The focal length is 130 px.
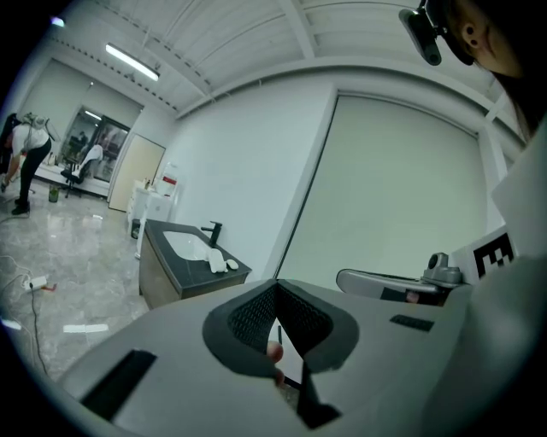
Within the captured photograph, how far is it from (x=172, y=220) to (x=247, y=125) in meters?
1.471

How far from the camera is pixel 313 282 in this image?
0.789 metres

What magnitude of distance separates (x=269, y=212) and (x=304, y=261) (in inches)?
16.09

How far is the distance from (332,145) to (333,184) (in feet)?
1.130

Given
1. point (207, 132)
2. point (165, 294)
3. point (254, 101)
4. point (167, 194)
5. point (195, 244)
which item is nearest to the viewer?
point (165, 294)

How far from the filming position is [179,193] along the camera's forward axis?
4.812 ft

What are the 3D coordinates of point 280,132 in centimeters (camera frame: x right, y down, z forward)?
(5.1, -66.3, 90.8)

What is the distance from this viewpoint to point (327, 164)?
2.908 ft

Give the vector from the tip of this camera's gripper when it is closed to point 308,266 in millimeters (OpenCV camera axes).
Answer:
(226, 285, 713)

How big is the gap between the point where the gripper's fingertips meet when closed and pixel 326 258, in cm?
78.4

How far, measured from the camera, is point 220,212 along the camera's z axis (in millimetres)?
1019

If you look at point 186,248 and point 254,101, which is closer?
point 186,248

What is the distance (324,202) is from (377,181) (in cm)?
40.0

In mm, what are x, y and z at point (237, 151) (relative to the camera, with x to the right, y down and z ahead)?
(-339, -599, 1082)

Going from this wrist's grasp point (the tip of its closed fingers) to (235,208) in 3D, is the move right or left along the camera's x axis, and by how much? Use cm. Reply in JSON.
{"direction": "left", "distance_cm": 30.2}

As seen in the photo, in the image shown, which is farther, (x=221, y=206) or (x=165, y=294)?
(x=221, y=206)

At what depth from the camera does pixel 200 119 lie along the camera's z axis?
5.811 feet

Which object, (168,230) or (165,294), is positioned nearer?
(165,294)

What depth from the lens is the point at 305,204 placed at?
0.909 meters

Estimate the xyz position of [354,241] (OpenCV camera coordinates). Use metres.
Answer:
(0.504, 0.154, 0.732)

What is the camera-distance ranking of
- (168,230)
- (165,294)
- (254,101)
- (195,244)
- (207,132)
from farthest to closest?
(207,132)
(254,101)
(195,244)
(168,230)
(165,294)

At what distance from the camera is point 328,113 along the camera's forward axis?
2.815 ft

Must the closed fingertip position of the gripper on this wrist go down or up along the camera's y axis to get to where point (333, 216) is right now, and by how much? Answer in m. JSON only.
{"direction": "up", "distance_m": 0.056}

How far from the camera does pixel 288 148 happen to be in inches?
33.34

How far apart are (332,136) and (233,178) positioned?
2.917ft

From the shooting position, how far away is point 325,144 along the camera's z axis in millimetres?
918

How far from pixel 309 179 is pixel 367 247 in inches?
23.47
